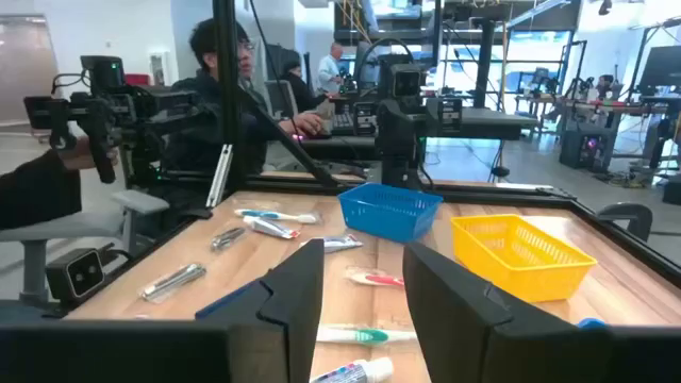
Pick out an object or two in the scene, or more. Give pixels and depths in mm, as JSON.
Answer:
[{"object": "red toothbrush", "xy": [372, 279], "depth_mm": 442}]

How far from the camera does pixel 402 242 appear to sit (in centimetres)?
55.1

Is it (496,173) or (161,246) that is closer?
(161,246)

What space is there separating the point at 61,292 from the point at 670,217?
4028mm

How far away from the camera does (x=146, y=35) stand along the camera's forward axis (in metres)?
4.168

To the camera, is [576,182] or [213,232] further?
[576,182]

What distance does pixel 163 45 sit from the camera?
165.86 inches

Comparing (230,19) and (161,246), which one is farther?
(230,19)

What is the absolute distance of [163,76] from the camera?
4.315 m

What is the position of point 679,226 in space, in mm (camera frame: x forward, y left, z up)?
(2740, -2730, -259)

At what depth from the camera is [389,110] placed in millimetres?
552

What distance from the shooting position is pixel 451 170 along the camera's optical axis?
327.8cm

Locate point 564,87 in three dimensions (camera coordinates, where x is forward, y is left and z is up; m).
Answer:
(4.128, -2.733, 1.275)

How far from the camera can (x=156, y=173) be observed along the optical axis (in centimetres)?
82.9

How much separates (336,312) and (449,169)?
3.144 meters

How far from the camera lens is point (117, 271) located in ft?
1.481

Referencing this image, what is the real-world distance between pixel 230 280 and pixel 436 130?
376mm

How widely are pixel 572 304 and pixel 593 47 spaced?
16.022 ft
